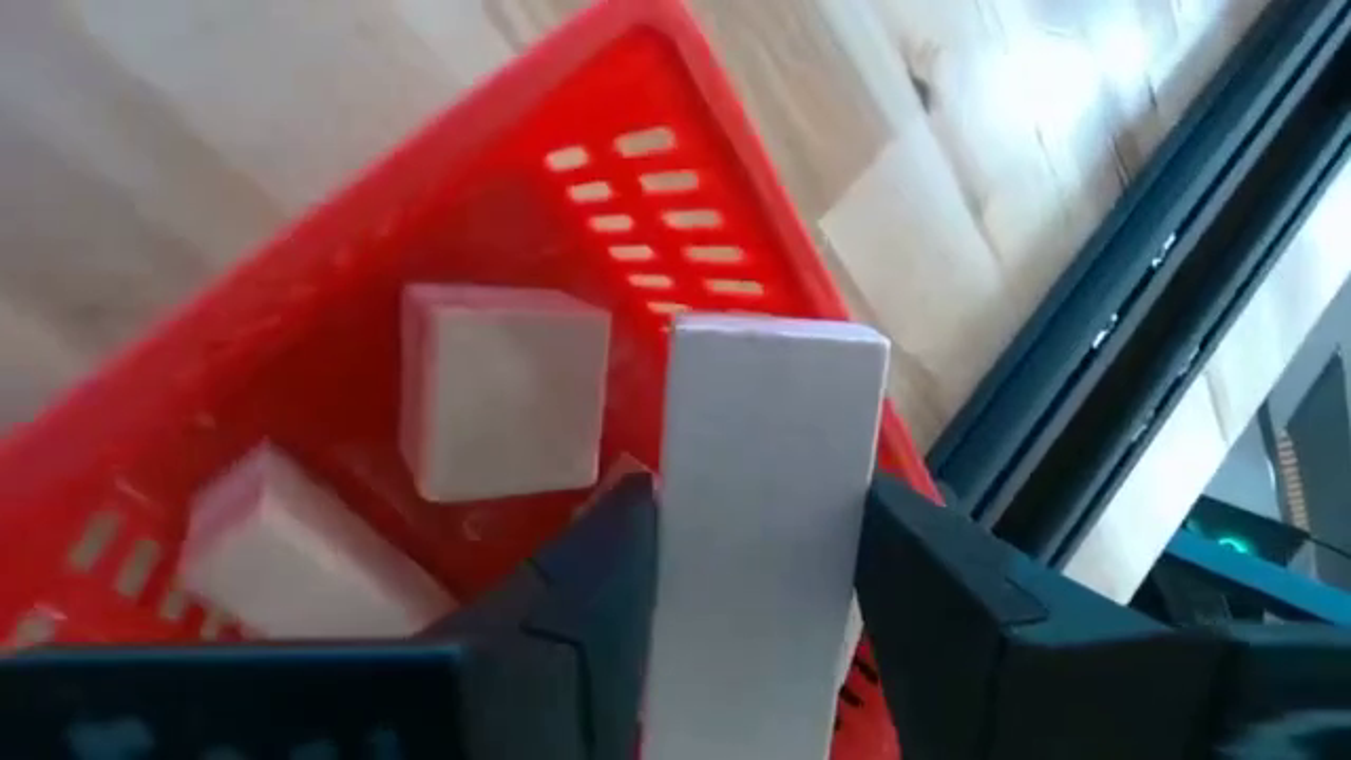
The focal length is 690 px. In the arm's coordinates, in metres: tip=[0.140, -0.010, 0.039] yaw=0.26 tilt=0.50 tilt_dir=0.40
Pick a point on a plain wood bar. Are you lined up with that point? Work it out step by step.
Plain wood bar: at (765, 507)
Where the gripper would land: (757, 498)
Gap right in the picture ≈ -0.008 m
Gap up in the picture ≈ 0.006 m
Picture right, in the arm's axes = (cos(yaw), sin(yaw)) = (cos(0.26), sin(0.26)) = (0.966, 0.257)
Picture up, in the arm's axes = (-sin(yaw), cos(yaw)) = (-0.257, 0.966)
Move = gap right * picture right + gap up * picture up = -0.008 * (0.966, 0.257) + 0.006 * (-0.257, 0.966) = (-0.009, 0.004) m
Target = tip + move = (0.140, -0.010) + (-0.009, 0.004) = (0.131, -0.006) m
Distance to move = sqrt((-0.009)^2 + 0.004^2) = 0.010 m
Lined up (within 0.02 m)? 0.010 < 0.02, so yes
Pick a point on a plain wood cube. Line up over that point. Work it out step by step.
Plain wood cube: at (503, 395)
Where the gripper would land: (757, 498)
Gap right in the picture ≈ -0.031 m
Gap up in the picture ≈ 0.012 m
Picture right, in the arm's axes = (cos(yaw), sin(yaw)) = (cos(0.26), sin(0.26)) = (0.966, 0.257)
Picture up, in the arm's axes = (-sin(yaw), cos(yaw)) = (-0.257, 0.966)
Move = gap right * picture right + gap up * picture up = -0.031 * (0.966, 0.257) + 0.012 * (-0.257, 0.966) = (-0.033, 0.004) m
Target = tip + move = (0.140, -0.010) + (-0.033, 0.004) = (0.107, -0.006) m
Distance to move = sqrt((-0.033)^2 + 0.004^2) = 0.033 m
Lined up before moving (within 0.02 m)? 0.033 >= 0.02, so no
